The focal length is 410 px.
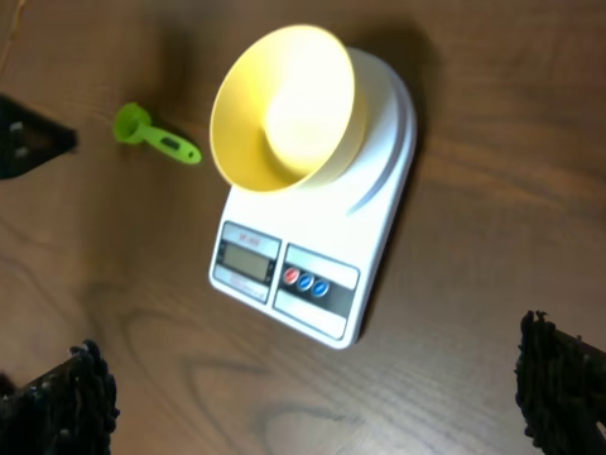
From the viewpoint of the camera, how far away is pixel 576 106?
0.840 feet

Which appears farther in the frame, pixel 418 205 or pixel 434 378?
pixel 418 205

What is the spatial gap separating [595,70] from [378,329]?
22.0 centimetres

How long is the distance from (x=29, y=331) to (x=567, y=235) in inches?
25.30

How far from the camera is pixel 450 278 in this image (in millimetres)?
280

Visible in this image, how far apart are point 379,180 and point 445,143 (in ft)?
0.192

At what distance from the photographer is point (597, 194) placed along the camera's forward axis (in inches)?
9.55

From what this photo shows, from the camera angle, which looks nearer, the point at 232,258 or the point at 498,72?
the point at 498,72

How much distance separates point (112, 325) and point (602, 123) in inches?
19.28

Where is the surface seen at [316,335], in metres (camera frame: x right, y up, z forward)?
(0.010, -0.081, 0.310)

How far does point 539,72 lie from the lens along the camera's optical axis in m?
0.271

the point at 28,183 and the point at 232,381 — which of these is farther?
the point at 28,183

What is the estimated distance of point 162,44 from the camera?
20.01 inches

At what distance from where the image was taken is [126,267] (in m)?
0.471

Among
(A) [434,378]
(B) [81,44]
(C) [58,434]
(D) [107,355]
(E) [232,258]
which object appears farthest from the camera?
(B) [81,44]

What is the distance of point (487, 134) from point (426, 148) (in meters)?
0.043

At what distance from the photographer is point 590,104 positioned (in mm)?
253

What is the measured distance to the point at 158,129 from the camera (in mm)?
456

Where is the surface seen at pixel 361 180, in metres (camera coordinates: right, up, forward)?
(0.041, 0.033, 0.288)

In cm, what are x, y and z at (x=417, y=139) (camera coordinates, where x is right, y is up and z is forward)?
(8.6, 6.6, 30.9)

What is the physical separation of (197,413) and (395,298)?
221mm

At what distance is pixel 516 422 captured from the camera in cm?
24.5

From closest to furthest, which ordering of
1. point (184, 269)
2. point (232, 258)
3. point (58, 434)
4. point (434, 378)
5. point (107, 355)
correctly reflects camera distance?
point (58, 434), point (434, 378), point (232, 258), point (184, 269), point (107, 355)
